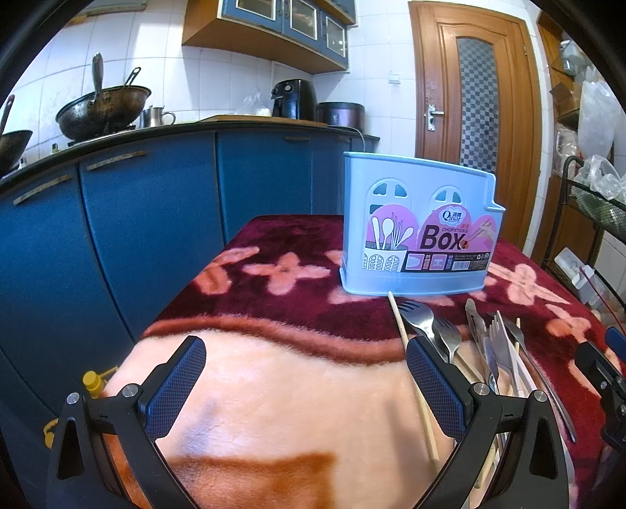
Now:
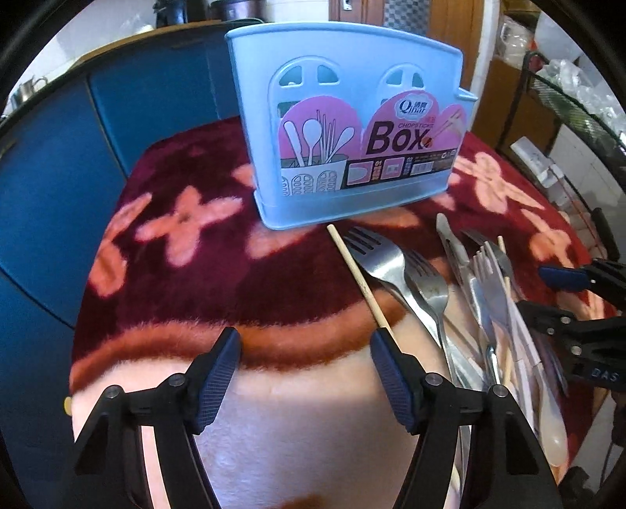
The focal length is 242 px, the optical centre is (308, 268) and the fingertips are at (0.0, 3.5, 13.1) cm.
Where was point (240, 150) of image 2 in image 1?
[332, 240]
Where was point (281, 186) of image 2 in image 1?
[362, 260]
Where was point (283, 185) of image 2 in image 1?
[364, 260]
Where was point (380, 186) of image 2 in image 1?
[429, 275]
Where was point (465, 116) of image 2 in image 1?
[494, 225]
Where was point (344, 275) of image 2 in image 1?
[391, 323]
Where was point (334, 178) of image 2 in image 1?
[397, 262]
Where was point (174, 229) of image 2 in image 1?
[276, 274]
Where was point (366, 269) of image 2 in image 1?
[407, 320]
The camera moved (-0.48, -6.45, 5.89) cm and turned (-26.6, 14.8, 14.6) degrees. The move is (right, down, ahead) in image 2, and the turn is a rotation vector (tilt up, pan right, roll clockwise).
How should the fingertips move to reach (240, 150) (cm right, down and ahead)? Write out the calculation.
Match in image 1: (332, 240)
Lens distortion: too large to triangulate
Depth by eye ~ 25.5 cm
Right of the camera ~ -8.1 cm
Down from the camera ~ -13.9 cm
From the fingertips = (right, down, depth) - fingertips = (-8.1, -13.9, 25.5) - (0.0, 3.5, 13.1) = (-8.1, -17.4, 12.4) cm
Is that point where the fingertips would close? no
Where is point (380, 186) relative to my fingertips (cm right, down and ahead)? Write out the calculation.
Match in image 1: (429, 275)
Lens distortion: too large to triangulate
Depth by eye ~ 17.2 cm
Right of the camera ~ 5.5 cm
Down from the camera ~ -6.3 cm
From the fingertips = (right, down, depth) - fingertips = (5.5, -6.3, 17.2) - (0.0, 3.5, 13.1) = (5.5, -9.8, 4.1) cm
Is that point where the fingertips would close? no
